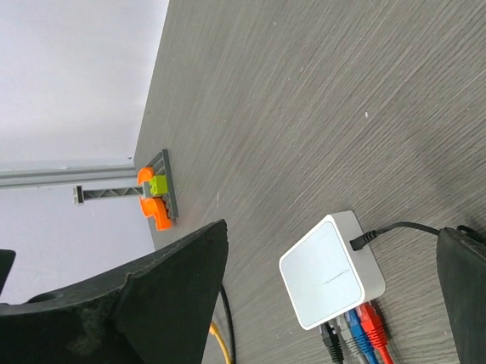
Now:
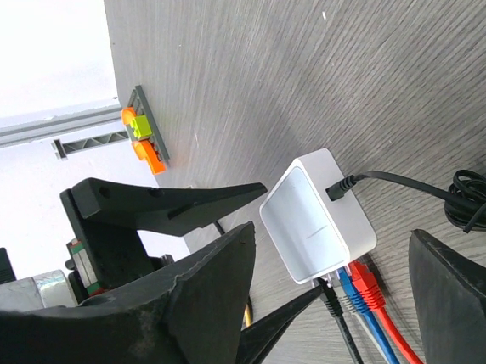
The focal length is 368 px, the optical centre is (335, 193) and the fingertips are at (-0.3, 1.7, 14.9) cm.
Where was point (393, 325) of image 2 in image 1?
out of view
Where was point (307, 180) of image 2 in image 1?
[335, 232]
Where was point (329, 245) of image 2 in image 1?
[345, 288]
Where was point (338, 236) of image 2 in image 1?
[356, 278]
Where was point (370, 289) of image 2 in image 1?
[376, 329]
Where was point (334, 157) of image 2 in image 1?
[357, 218]
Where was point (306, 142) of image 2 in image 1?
[333, 206]
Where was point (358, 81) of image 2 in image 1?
[387, 161]
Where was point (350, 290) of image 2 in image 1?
[357, 331]
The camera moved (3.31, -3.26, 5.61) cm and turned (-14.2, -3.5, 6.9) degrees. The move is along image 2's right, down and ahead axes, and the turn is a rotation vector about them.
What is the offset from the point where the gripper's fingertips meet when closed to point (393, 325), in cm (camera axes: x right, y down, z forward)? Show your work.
In image 1: out of view, so can't triangulate
Depth by eye ≈ 22.6 cm
Right of the camera = (x − centre x) × depth / focal length = (393 − 335) × 22.6 / 368 = 3.6 cm
Down from the camera = (y − centre y) × depth / focal length = (325 − 193) × 22.6 / 368 = 8.1 cm
From the fingertips = (right, down, depth) − fingertips = (3.6, 8.1, 22.6) − (-0.3, 1.7, 14.9) = (3.9, 6.4, 7.7) cm
Between the fingers? no
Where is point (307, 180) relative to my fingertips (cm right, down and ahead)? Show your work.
In image 1: (335, 232)
Lens distortion: small
Corrected for the turn = (335, 232) rotated by (14.2, 3.5, -6.9) degrees = (357, 139)
Parallax in x = 357 − 307 = 50 px
Pixels from centre = 357 − 335 = 22 px
Depth = (focal length × move right − pixels from centre × move ahead) / parallax = (368 × 3.31 − 22 × 5.61) / 50 = (1218.08 − 123.42) / 50 = 1094.66 / 50 = 21.9 cm
Right of the camera = (x − centre x) × depth / focal length = (307 − 335) × 21.9 / 368 = -1.7 cm
Down from the camera = (y − centre y) × depth / focal length = (180 − 193) × 21.9 / 368 = -0.8 cm
From the fingertips = (right, down, depth) − fingertips = (-1.7, -0.8, 21.9) − (-0.3, 1.7, 14.9) = (-1.4, -2.5, 7.0) cm
Between the fingers? no
